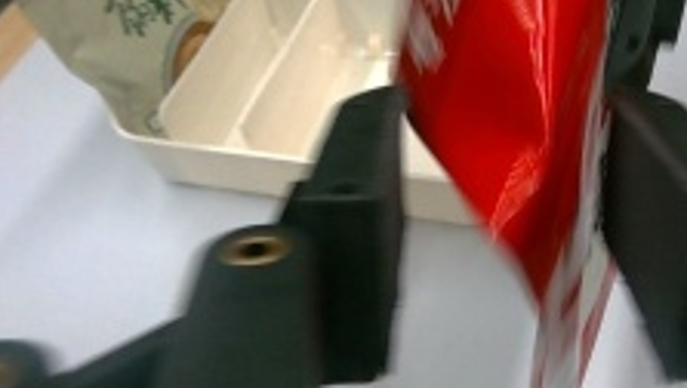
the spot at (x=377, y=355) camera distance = 8.9 cm
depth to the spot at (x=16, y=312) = 39.0 cm
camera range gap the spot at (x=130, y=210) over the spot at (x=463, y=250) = 6.3 cm
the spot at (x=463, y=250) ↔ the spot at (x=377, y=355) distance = 27.4 cm
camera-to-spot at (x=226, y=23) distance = 41.0 cm
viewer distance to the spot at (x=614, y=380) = 29.6 cm
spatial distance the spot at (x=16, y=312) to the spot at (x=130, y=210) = 7.7 cm
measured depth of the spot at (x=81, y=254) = 40.6 cm
